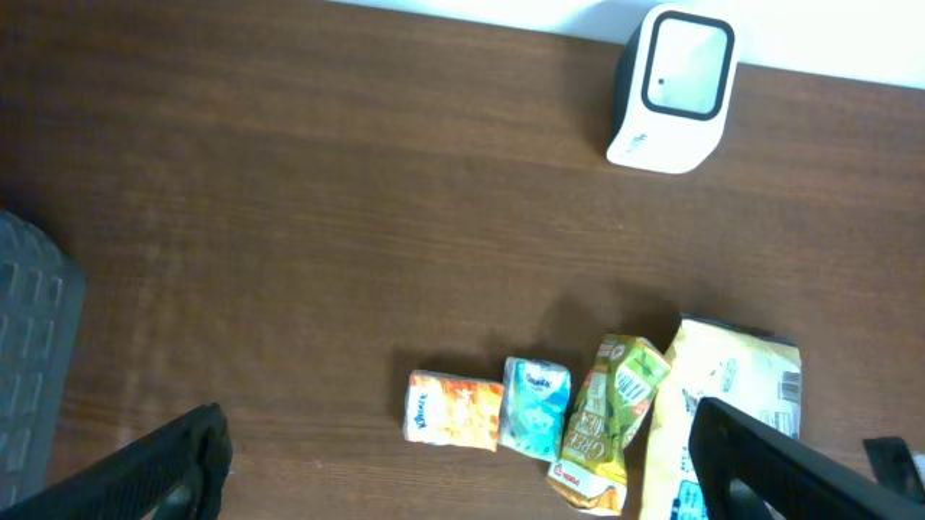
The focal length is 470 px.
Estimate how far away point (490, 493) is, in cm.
38.3
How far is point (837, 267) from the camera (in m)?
0.462
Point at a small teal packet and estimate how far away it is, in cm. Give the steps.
Location: (538, 380)
Edges: (528, 455), (539, 361)
Size in the image = sqrt((539 - 528)^2 + (455 - 361)^2) = 95 px
True size ≈ 7.3 cm
Distance from the camera = focal length * true size / size in the image = 470 * 7.3 / 95 = 36.1 cm
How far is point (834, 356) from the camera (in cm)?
44.0
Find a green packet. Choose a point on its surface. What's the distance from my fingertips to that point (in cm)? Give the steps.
Where the fingertips would meet: pixel (460, 427), depth ≈ 9.5 cm
Green packet: pixel (630, 369), depth ≈ 35.9 cm
Forward = object depth - fingertip depth = 35.9 - 9.5 = 26.4 cm
Right of the fingertips ≈ 12.8 cm
Down from the fingertips ≈ 4.9 cm
Total distance = sqrt(forward^2 + right^2 + down^2) = sqrt(26.4^2 + 12.8^2 + 4.9^2) = 29.7 cm
